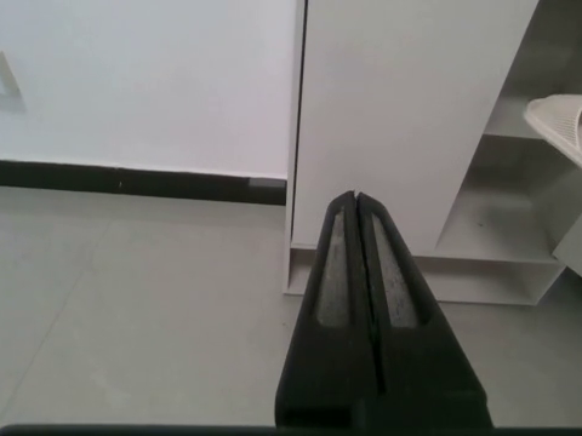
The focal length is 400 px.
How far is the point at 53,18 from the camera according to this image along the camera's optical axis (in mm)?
700

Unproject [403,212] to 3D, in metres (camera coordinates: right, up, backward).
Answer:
(0.173, 0.009, -0.594)

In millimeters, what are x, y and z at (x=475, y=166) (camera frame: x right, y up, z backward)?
(400, 112, -819)

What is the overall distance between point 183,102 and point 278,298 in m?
0.421

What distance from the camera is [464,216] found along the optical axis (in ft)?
2.373

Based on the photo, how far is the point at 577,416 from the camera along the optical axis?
598mm

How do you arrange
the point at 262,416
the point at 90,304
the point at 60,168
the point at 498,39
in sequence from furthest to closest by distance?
the point at 60,168, the point at 90,304, the point at 262,416, the point at 498,39

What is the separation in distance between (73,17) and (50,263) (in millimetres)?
442

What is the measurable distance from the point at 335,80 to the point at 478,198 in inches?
17.94

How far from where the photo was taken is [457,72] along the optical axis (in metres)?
0.449

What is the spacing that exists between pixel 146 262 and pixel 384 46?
1.933 feet

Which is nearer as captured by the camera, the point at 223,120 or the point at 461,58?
the point at 461,58

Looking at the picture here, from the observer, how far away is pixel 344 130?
502mm

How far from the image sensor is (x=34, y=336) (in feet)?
2.192

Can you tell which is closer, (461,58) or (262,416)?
(461,58)

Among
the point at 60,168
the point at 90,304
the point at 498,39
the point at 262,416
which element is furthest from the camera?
the point at 60,168

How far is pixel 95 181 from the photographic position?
89.1cm

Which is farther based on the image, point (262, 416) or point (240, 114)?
point (240, 114)

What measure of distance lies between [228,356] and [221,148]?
0.424 meters

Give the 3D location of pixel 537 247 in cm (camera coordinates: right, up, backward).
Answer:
(45.1, -5.4, -67.8)

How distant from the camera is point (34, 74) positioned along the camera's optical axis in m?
0.762

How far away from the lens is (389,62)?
44.4 centimetres

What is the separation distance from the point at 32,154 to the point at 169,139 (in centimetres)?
29.7
